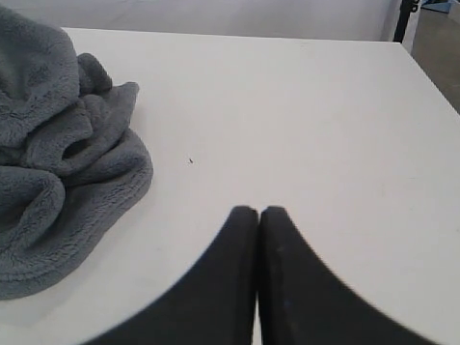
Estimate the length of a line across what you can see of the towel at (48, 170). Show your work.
Real size ~ 19.5 cm
Edge pixels: (48, 26), (48, 286)
Size in the image = 286 - 26 = 260 px
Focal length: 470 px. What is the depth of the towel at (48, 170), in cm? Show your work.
Depth = focal length * real size / size in the image = 470 * 19.5 / 260 = 35.2 cm
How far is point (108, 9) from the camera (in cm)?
112.9
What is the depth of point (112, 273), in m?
0.32
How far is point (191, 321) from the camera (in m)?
0.07
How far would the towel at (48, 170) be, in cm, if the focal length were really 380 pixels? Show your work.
Depth = focal length * real size / size in the image = 380 * 19.5 / 260 = 28.5 cm
